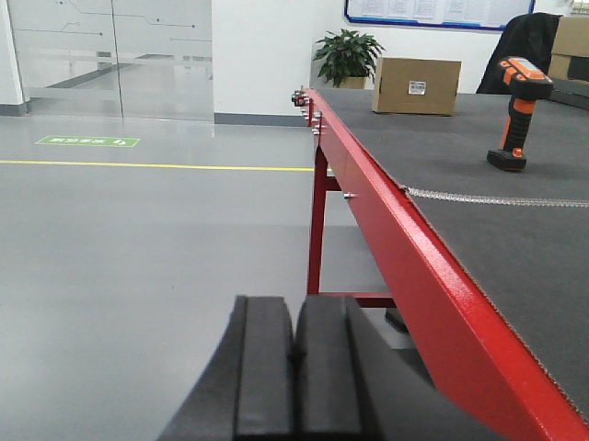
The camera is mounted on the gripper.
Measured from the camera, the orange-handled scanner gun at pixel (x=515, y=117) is 80 cm away.
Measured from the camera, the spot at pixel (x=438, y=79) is 112 cm away.
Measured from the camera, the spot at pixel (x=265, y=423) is 8 cm away.
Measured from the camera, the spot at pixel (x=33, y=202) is 273 cm away.
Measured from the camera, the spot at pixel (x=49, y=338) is 158 cm away.
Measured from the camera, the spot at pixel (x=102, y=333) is 163 cm away.
